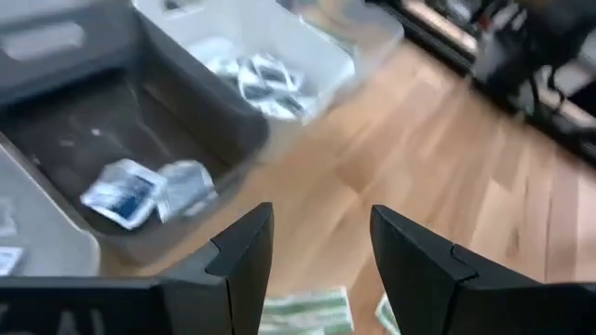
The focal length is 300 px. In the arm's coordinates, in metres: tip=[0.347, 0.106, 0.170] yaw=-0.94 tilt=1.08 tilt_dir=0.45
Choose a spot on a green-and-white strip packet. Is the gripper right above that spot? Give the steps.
Green-and-white strip packet: pixel (313, 313)
Going straight down, the gripper lands at: (246, 325)
Error right in the image ≈ 0.054 m
Error up in the image ≈ 0.013 m
Image right, in the arm's axes = (cos(yaw), sin(yaw)) = (cos(-0.94), sin(-0.94)) = (0.590, -0.808)
Image up, in the arm's axes = (-sin(yaw), cos(yaw)) = (0.808, 0.590)
Move = error right × image right + error up × image up = 0.054 × (0.590, -0.808) + 0.013 × (0.808, 0.590) = (0.042, -0.036) m
Goal = tip + move = (0.347, 0.106) + (0.042, -0.036) = (0.389, 0.070) m
Distance to move = √(0.042² + (-0.036)²) = 0.055 m
Lined up (within 0.02 m)? 0.055 ≥ 0.02, so no
